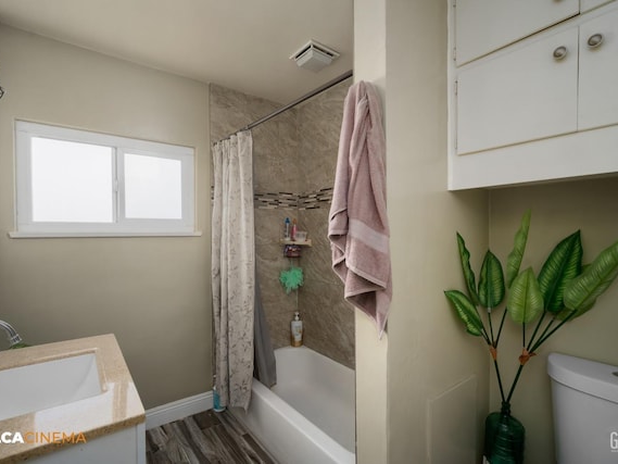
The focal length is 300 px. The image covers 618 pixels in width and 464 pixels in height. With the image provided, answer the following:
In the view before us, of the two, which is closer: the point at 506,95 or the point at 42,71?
the point at 506,95

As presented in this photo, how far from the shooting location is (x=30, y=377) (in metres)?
1.12

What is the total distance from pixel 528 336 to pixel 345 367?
49.1 inches

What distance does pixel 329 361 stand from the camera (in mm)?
2356

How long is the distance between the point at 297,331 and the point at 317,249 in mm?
752

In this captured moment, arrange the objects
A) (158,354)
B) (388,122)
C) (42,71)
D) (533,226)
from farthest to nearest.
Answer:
(158,354)
(42,71)
(533,226)
(388,122)

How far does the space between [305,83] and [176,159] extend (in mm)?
1119

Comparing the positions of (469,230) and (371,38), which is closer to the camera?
(371,38)

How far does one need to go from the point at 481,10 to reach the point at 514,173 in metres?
0.65

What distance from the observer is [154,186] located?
6.80ft

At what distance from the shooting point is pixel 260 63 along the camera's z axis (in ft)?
6.49

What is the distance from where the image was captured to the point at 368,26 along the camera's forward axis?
107 centimetres

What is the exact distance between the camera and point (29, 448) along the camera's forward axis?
2.23 feet

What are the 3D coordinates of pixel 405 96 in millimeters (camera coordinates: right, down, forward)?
(355, -499, 1098)

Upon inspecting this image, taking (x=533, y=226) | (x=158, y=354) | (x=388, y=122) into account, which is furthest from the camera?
(x=158, y=354)

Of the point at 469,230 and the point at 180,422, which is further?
the point at 180,422

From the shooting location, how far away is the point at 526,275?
3.53 feet

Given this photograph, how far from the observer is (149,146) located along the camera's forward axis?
2.02m

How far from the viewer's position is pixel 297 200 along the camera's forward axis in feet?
8.67

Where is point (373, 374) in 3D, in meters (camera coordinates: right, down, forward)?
(0.23, 0.52, 1.08)

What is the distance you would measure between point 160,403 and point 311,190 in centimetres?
192

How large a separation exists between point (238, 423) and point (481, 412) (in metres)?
1.53

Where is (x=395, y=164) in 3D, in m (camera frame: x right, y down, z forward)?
(0.31, -0.24, 1.07)
